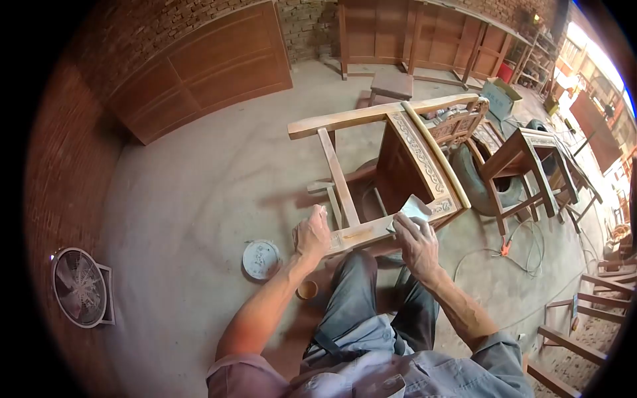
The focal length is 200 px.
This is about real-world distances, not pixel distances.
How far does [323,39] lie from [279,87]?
0.724 metres

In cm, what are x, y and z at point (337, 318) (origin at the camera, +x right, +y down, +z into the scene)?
(0.8, 31.5, 50.0)

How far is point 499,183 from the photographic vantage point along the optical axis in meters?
1.099

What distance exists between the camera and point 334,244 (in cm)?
45.0

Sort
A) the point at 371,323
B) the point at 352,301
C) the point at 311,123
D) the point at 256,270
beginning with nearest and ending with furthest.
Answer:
the point at 371,323 → the point at 352,301 → the point at 311,123 → the point at 256,270

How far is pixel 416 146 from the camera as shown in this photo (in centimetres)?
54.8

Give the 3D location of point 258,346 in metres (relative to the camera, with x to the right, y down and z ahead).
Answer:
(-0.130, 0.240, 0.264)

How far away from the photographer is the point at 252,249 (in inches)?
35.82

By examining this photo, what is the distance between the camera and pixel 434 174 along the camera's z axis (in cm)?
51.0

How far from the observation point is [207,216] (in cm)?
118.4

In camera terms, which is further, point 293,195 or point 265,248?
point 293,195

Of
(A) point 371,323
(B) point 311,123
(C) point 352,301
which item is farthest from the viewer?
(B) point 311,123

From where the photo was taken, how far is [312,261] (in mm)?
398

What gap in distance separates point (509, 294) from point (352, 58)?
8.159ft

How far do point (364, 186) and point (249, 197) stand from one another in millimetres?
697

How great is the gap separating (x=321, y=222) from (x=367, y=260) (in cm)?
23.3

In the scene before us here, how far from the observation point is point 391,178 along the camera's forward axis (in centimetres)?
89.1

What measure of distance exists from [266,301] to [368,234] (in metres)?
0.263

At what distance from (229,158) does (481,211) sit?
5.659ft

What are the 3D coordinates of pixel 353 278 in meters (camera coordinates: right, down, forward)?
(0.052, 0.210, 0.547)

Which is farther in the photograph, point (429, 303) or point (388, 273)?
point (388, 273)

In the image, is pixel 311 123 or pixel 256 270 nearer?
pixel 311 123

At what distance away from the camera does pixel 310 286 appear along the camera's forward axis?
943 mm
